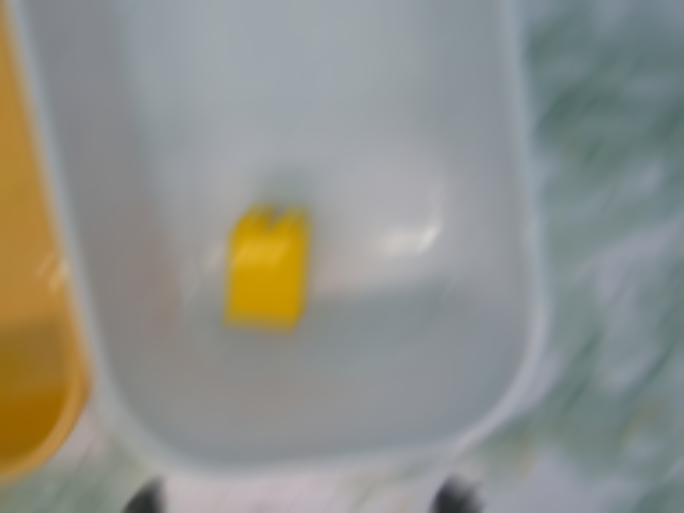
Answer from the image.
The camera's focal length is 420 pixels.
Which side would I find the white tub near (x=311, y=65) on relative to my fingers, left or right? Right
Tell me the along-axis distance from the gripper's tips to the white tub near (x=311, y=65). 15.0 cm
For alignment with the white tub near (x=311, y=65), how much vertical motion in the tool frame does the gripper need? Up: 7.9 cm
